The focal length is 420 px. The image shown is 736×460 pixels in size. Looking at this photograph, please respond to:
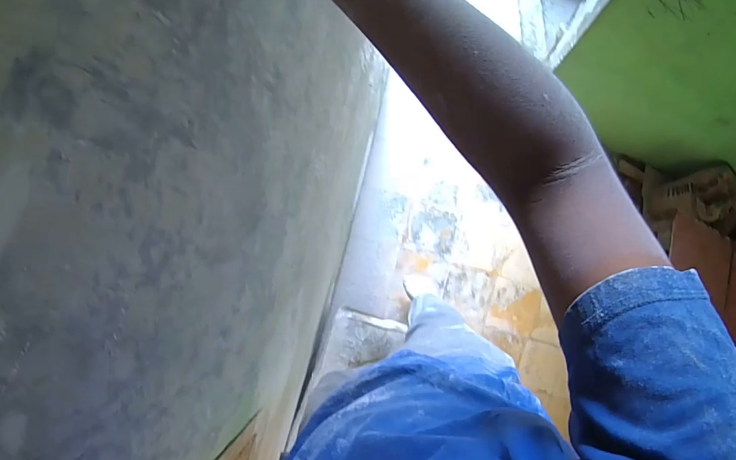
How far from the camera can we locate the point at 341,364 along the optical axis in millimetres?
1286

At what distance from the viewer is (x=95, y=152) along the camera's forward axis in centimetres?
14.8

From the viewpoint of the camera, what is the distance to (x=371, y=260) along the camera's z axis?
162.8cm

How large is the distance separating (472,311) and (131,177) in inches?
63.92

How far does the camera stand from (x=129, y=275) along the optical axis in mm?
195

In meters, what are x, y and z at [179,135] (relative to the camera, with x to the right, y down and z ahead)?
(-0.104, -0.058, 0.221)

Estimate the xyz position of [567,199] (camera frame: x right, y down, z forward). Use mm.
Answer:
(111, -20, 216)

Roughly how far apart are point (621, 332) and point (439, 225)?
147.7cm

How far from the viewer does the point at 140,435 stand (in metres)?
0.231

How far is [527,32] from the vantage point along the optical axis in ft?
5.600

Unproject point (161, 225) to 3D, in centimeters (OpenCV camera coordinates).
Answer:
(-11.7, -0.5, 22.1)

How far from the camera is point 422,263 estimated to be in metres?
1.650

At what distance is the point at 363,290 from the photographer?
5.254 feet

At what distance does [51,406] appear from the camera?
135 millimetres
